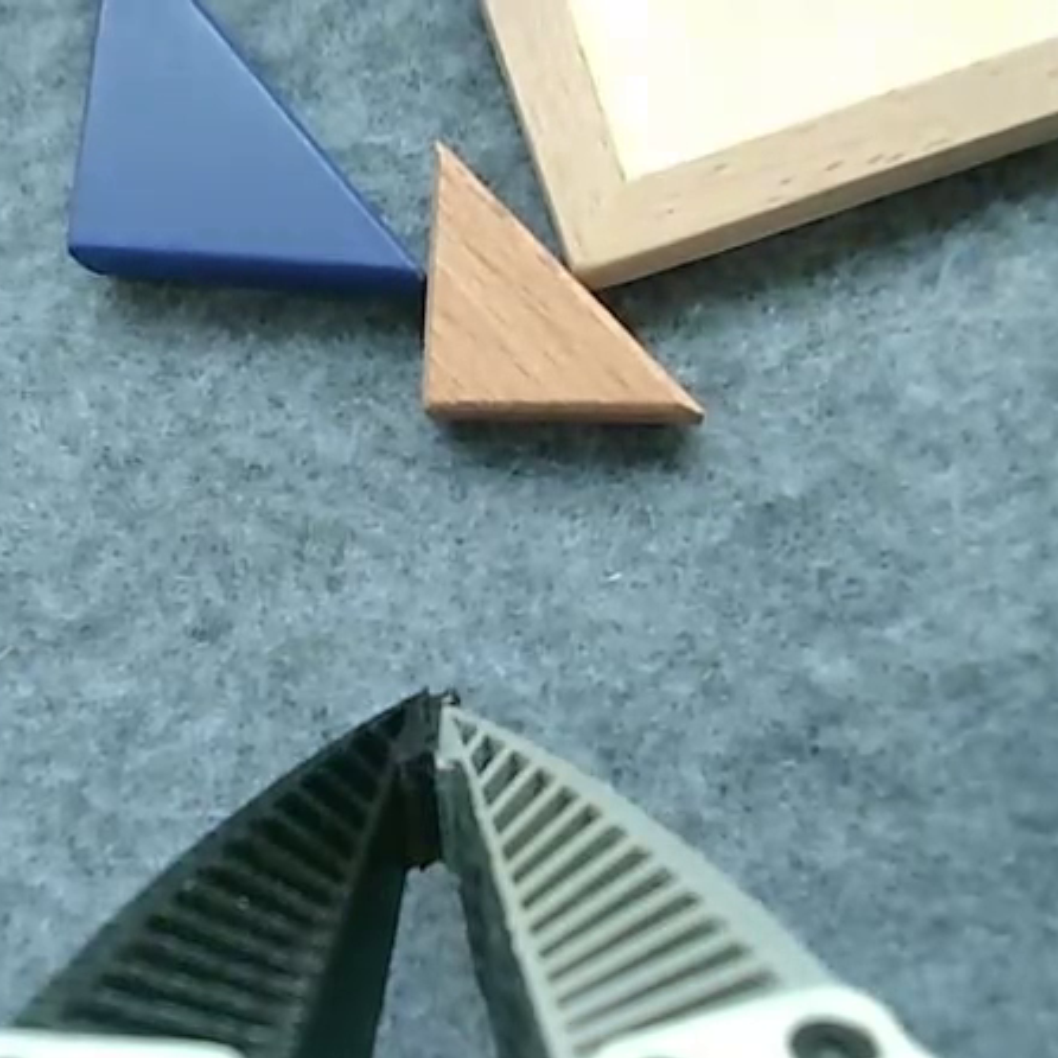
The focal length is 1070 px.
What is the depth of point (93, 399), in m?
0.146
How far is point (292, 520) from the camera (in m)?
0.141
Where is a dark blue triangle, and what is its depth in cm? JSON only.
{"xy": [202, 183], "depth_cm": 13.7}
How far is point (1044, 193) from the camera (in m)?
0.132
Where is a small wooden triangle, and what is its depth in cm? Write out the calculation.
Position in the image: (525, 345)
Edges: (433, 417), (573, 278)
Span in the image = √((573 - 433)² + (417 - 278)²) = 197 px
Real span ≈ 2.4 cm
Depth = focal length × real span / span in the image = 1070 × 2.4 / 197 = 13.0 cm
